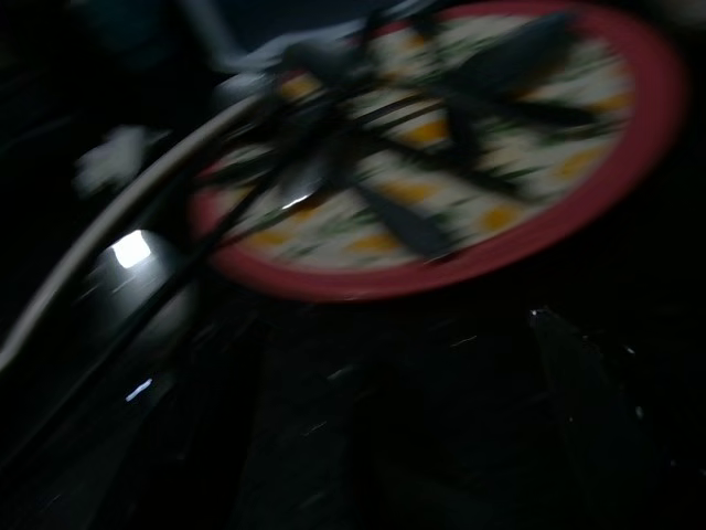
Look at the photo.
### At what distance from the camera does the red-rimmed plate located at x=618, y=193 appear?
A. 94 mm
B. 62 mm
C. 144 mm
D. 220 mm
C. 144 mm

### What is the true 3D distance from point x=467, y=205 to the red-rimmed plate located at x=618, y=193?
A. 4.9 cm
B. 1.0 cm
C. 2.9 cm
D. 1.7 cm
A. 4.9 cm

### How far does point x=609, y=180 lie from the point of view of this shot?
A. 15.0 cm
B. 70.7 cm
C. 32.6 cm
A. 15.0 cm

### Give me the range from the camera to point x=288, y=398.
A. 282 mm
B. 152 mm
B. 152 mm

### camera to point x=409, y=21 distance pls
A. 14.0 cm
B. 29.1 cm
B. 29.1 cm

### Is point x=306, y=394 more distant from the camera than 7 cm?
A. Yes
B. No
A. Yes

